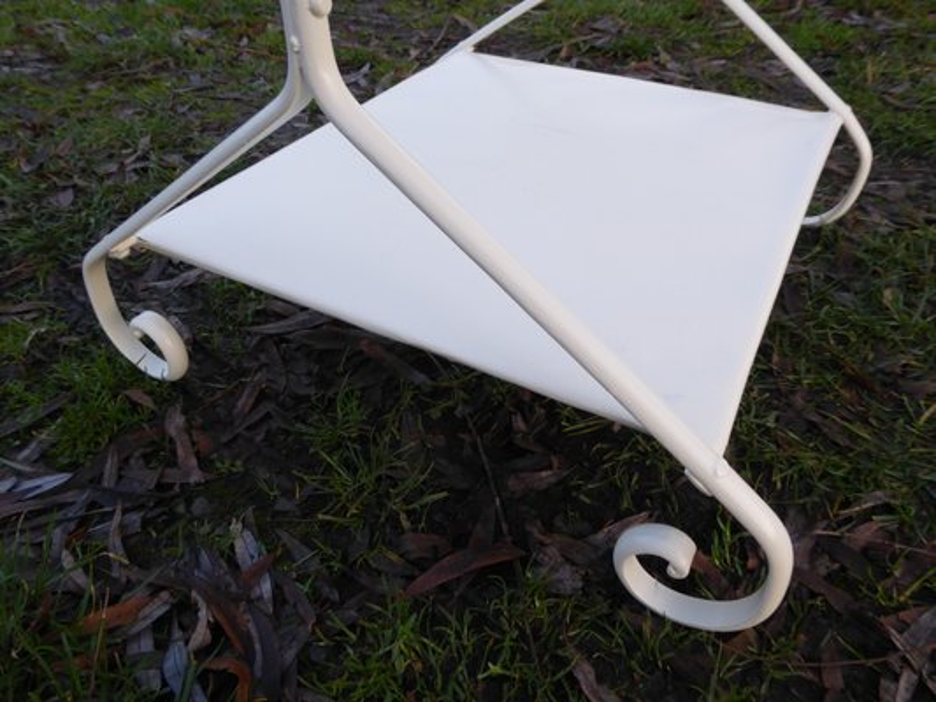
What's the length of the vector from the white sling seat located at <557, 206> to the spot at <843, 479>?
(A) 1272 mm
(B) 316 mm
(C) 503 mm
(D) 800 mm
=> (B) 316 mm
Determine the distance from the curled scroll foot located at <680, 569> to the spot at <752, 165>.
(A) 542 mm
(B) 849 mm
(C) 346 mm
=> (C) 346 mm
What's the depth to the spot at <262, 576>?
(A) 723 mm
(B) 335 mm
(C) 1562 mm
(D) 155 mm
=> (A) 723 mm
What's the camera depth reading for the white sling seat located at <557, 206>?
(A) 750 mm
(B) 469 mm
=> (A) 750 mm
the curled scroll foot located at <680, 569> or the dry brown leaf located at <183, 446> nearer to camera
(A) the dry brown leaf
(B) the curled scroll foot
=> (B) the curled scroll foot
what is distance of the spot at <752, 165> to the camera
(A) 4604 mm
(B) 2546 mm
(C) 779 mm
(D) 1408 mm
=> (C) 779 mm
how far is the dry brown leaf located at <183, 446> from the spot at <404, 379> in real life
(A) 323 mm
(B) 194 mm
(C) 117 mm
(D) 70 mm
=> (B) 194 mm
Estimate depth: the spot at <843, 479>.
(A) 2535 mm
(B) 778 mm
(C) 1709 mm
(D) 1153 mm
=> (B) 778 mm
